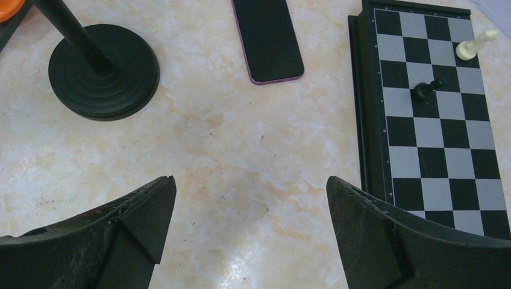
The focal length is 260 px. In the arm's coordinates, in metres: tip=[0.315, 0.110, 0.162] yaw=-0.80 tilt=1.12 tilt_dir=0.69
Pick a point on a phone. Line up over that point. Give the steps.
Phone: pixel (263, 17)
Going straight down, the gripper lands at: (228, 196)
Gap right in the picture ≈ 0.037 m
Gap up in the picture ≈ 0.226 m
Picture right, in the arm's axes = (cos(yaw), sin(yaw)) = (cos(-0.80), sin(-0.80)) = (0.697, -0.717)
Picture up, in the arm's axes = (-sin(yaw), cos(yaw)) = (0.717, 0.697)
Move = gap right × picture right + gap up × picture up = 0.037 × (0.697, -0.717) + 0.226 × (0.717, 0.697) = (0.188, 0.131) m
New position = tip + move = (0.315, 0.110) + (0.188, 0.131) = (0.503, 0.241) m
Distance to move = √(0.188² + 0.131²) = 0.229 m
Already lined up (within 0.02 m)? 0.229 ≥ 0.02, so no
